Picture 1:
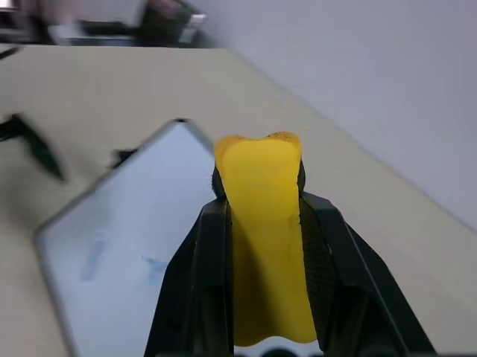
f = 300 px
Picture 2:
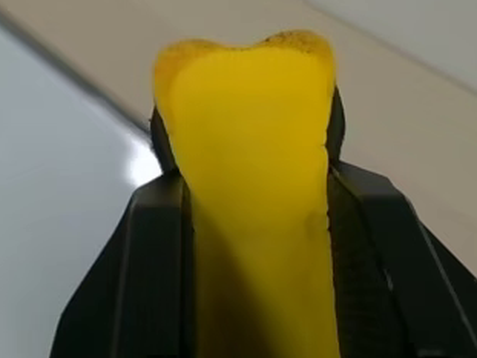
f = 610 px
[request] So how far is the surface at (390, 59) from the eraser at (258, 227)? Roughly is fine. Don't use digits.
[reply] Twenty-one inches.
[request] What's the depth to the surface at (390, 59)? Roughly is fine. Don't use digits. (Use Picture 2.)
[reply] Twenty-three inches.
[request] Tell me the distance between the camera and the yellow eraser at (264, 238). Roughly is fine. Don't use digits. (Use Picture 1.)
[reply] Three inches.
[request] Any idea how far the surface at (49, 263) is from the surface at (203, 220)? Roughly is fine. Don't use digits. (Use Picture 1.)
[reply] Eleven inches.
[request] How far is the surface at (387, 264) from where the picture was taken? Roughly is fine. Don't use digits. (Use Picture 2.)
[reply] Three inches.
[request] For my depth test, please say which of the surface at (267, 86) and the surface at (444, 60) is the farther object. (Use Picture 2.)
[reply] The surface at (444, 60).
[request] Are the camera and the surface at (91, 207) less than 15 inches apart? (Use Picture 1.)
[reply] Yep.
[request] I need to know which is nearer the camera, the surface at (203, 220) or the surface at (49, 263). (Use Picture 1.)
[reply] The surface at (203, 220).
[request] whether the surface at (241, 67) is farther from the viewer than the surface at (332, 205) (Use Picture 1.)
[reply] Yep.
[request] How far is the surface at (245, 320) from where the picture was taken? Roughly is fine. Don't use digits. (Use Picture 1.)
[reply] Three inches.
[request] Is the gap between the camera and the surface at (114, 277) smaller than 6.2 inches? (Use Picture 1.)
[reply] Nope.
